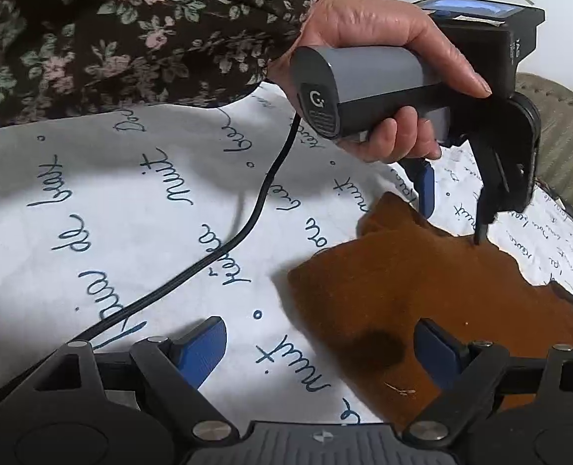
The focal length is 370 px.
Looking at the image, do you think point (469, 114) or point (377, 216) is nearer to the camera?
point (469, 114)

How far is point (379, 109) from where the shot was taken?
16.9cm

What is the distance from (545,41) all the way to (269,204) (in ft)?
3.821

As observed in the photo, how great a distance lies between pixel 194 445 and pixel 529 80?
1.230 m

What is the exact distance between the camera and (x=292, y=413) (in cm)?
14.0

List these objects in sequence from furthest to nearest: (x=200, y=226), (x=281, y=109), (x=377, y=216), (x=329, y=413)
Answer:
(x=281, y=109)
(x=377, y=216)
(x=200, y=226)
(x=329, y=413)

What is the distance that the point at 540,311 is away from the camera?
0.265 metres

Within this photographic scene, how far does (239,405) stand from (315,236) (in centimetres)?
12.1

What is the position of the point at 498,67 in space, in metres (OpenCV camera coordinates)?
(0.131, -0.106, 0.187)

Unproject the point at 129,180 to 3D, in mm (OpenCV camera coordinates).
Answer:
(-88, -29, 191)

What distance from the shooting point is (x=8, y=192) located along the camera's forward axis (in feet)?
0.479

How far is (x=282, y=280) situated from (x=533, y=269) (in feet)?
1.023

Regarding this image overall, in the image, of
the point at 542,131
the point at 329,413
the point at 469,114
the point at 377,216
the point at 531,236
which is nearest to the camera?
the point at 329,413

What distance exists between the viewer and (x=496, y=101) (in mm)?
202

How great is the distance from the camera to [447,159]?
17.64 inches

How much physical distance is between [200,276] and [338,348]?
74 mm

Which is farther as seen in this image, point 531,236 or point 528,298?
point 531,236

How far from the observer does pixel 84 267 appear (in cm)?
14.4

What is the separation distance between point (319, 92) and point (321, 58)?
17 millimetres

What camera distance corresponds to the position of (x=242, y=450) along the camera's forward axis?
5.2 centimetres

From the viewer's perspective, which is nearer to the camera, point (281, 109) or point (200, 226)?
point (200, 226)

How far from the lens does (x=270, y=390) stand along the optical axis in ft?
0.476

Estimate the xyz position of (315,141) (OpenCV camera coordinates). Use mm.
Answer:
(24, -77, 304)
